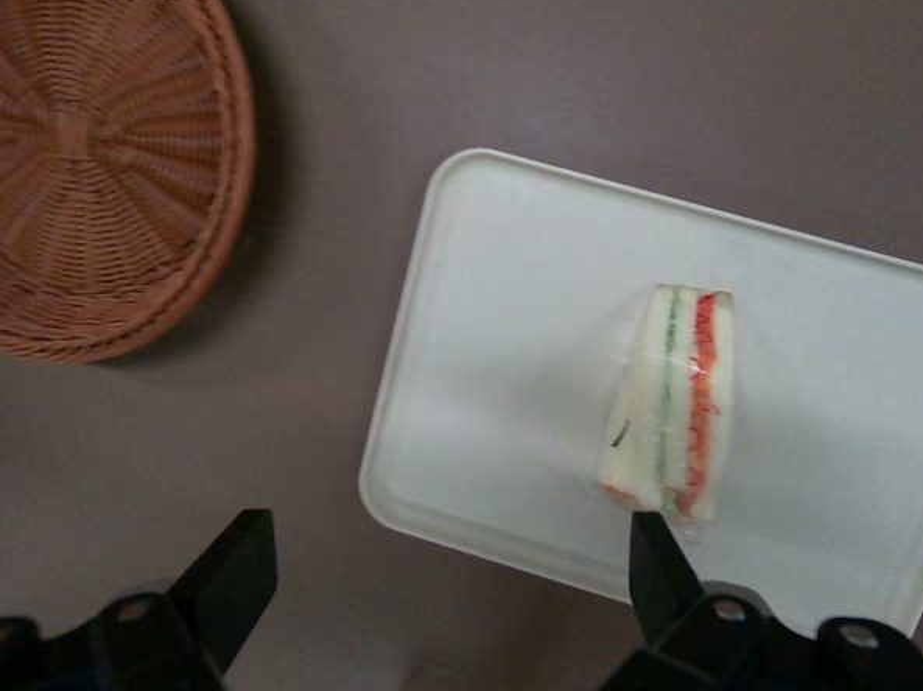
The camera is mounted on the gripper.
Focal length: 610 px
Q1. How far ahead along the tool axis is the sandwich at [677, 403] from the TCP? Roughly is fine.
A1. ~198 mm

Q2. How far ahead along the tool axis is the cream tray at [514, 335] from the TCP? Roughly is fine.
A2. ~242 mm

Q3. How far ahead along the tool axis is the reddish-brown basket at [92, 148] from the TCP? Roughly is fine.
A3. ~265 mm

Q4. How should I move — left/right, up/down — so the gripper aims at the reddish-brown basket at [92, 148]? Roughly is fine.
A4. 261 mm to the left, 129 mm up

Q5. What lateral correction lines the TCP up with the sandwich at [677, 403]? Roughly is fine.
A5. 119 mm to the right

